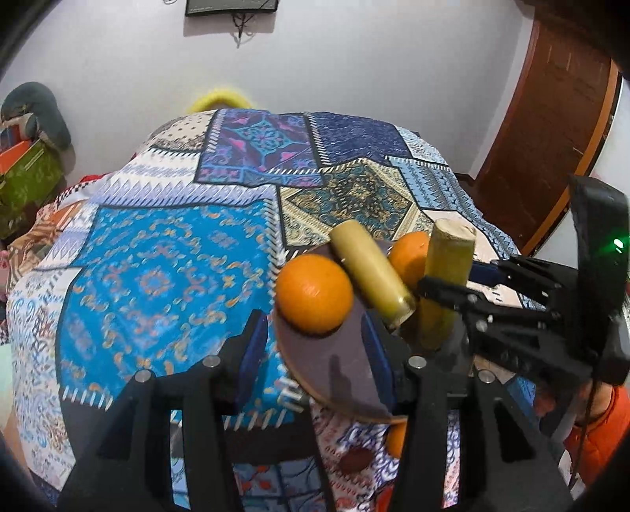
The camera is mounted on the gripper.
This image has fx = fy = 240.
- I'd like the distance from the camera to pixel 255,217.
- Roughly 28.0 centimetres
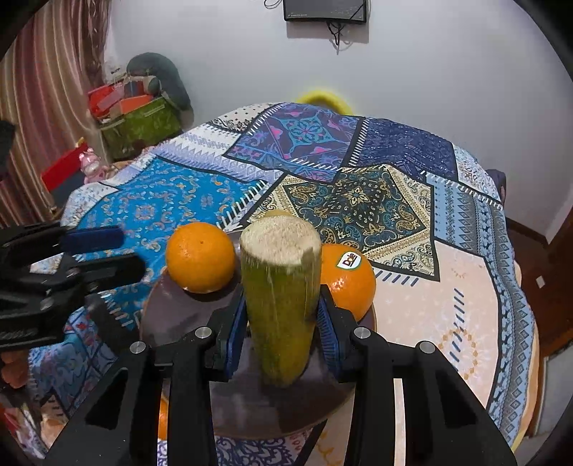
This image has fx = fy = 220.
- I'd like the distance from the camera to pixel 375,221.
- Roughly 25.9 centimetres
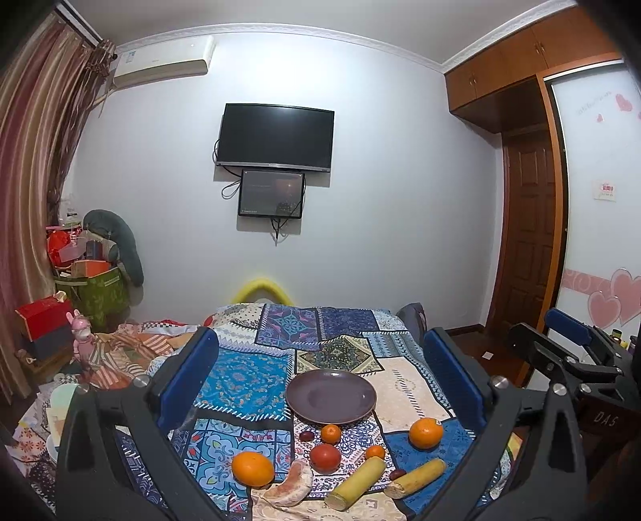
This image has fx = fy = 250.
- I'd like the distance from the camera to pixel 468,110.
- Roughly 154.7 centimetres
